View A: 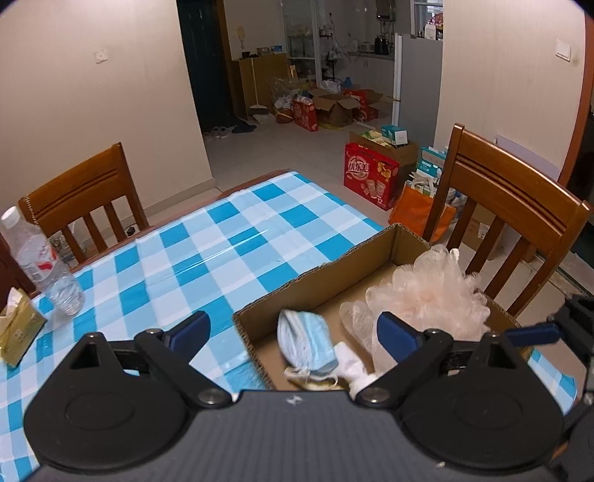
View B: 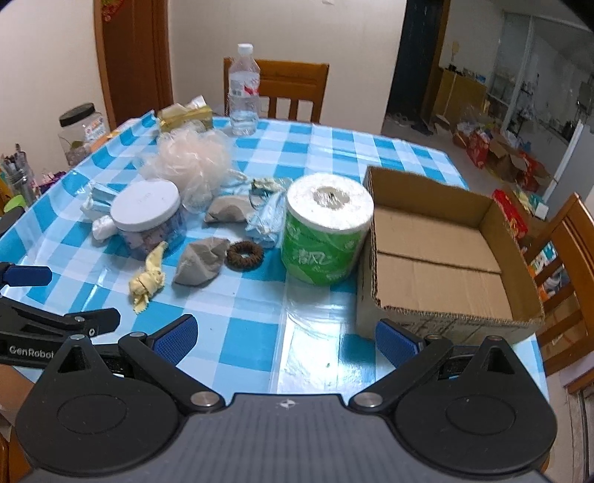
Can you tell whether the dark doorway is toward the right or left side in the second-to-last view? Left
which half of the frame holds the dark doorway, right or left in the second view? Right
